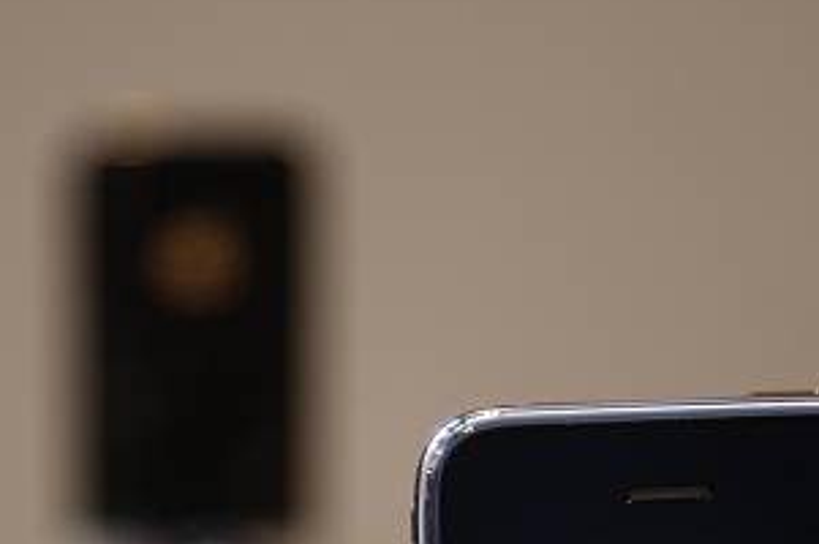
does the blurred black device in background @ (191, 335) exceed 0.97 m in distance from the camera yes
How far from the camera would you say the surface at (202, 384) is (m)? approx. 1.30 m
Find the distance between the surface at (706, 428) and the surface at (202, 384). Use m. approx. 0.83 m
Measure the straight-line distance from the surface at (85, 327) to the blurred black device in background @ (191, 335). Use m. approx. 0.03 m
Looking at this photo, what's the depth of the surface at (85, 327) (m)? approx. 1.30 m
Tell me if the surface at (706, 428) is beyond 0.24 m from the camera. yes
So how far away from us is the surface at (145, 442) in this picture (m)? approx. 1.30 m
